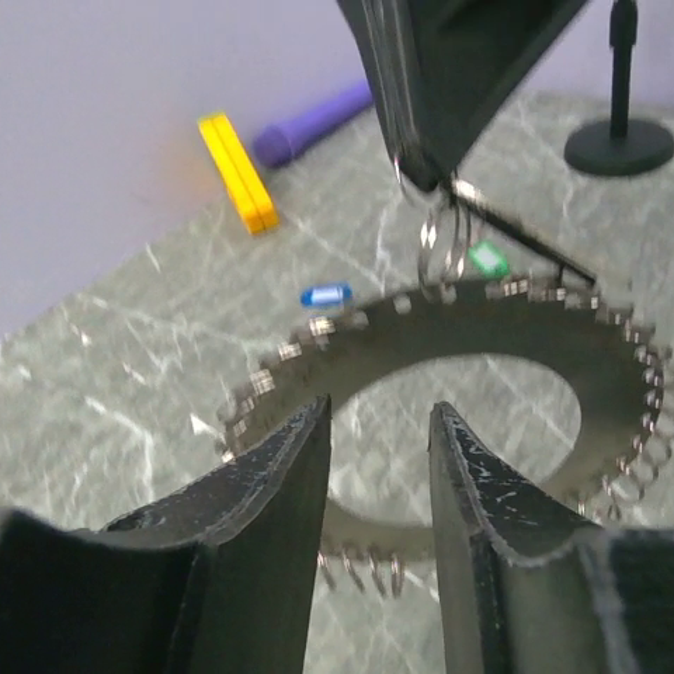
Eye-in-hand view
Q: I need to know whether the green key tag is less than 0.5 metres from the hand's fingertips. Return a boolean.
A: true
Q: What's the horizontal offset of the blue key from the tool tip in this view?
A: left by 0.060 metres
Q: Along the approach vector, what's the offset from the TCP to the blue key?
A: 0.295 metres
